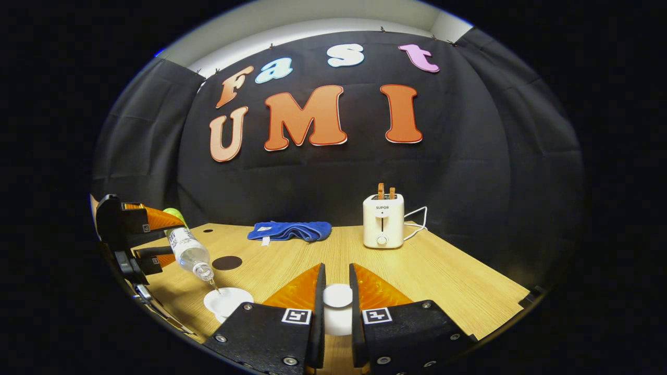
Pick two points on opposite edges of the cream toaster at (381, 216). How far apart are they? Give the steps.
Actual size ≈ 12.1 cm
Edges: (362, 216), (404, 216)
Size in the image = 404 - 362 = 42 px
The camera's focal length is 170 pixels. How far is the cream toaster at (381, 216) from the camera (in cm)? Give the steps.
Distance = focal length · actual size / size in the image = 170 · 12.1 / 42 = 49.0 cm
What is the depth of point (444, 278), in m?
0.248
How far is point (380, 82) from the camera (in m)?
0.566
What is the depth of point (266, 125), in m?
0.688
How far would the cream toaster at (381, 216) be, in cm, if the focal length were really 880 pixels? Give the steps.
Distance = focal length · actual size / size in the image = 880 · 12.1 / 42 = 253.5 cm
